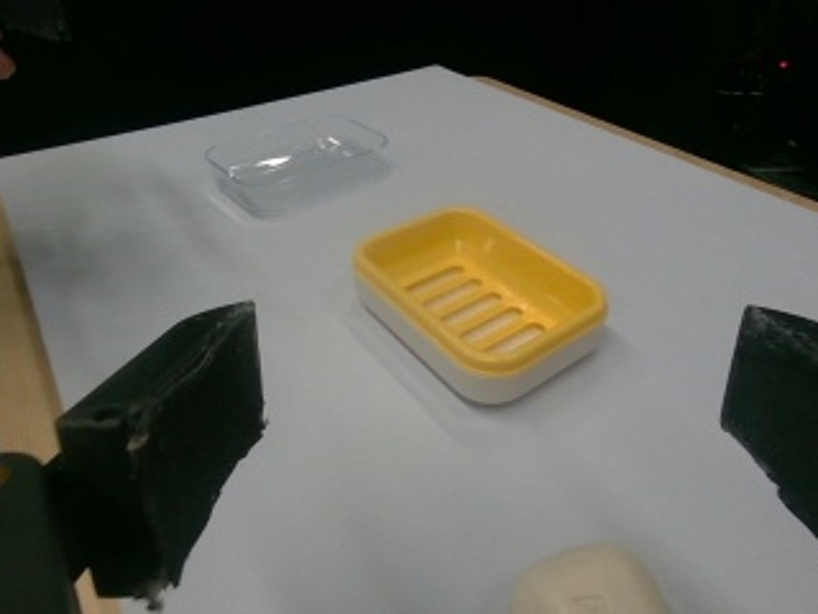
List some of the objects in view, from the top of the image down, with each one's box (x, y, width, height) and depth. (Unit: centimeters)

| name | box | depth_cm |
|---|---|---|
| clear plastic tray | [204, 115, 185, 102] | 48.0 |
| yellow soap dish | [353, 207, 255, 197] | 31.9 |

